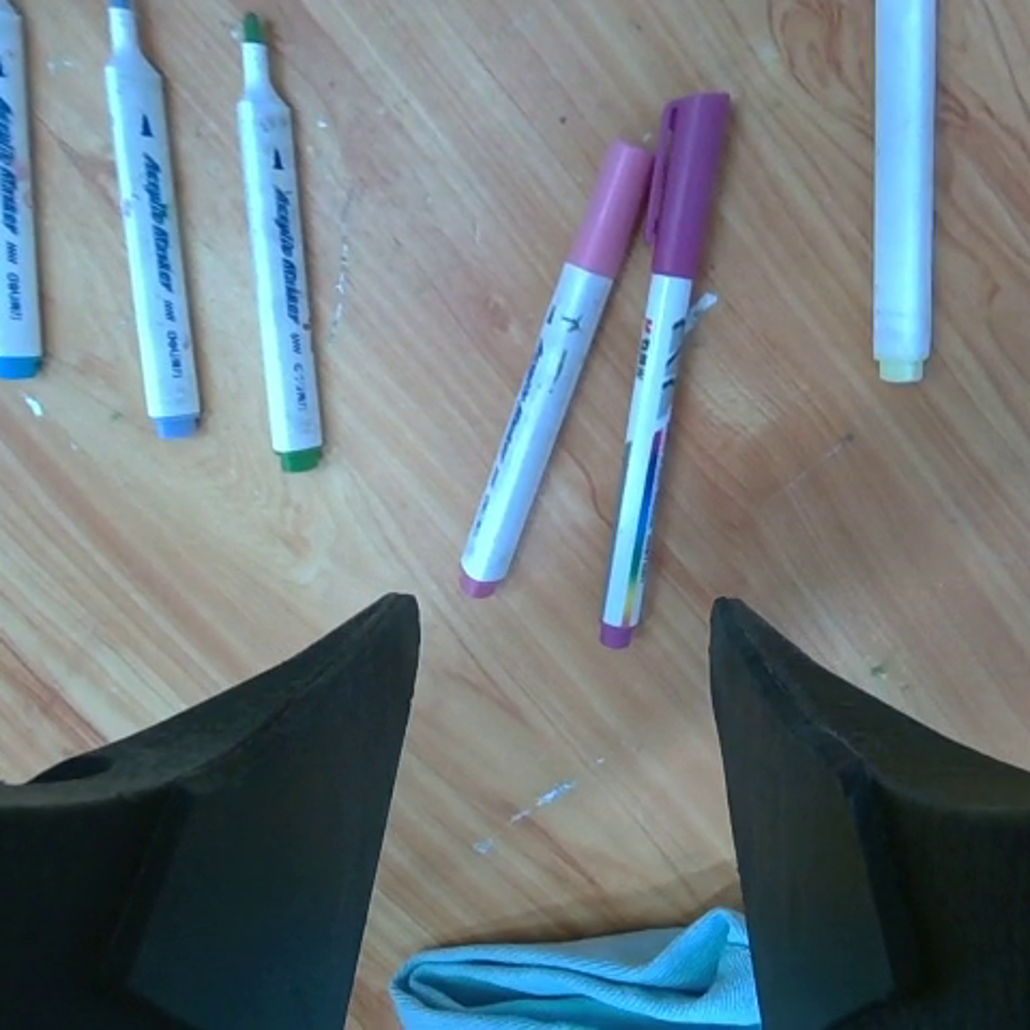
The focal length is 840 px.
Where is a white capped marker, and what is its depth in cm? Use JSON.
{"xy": [902, 192], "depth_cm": 18.8}
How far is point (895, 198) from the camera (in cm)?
18.9
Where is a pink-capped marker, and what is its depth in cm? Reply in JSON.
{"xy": [610, 204], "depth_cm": 19.6}
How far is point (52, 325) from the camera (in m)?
0.233
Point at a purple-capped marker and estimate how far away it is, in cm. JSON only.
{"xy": [687, 151], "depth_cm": 19.1}
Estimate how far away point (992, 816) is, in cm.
4.5
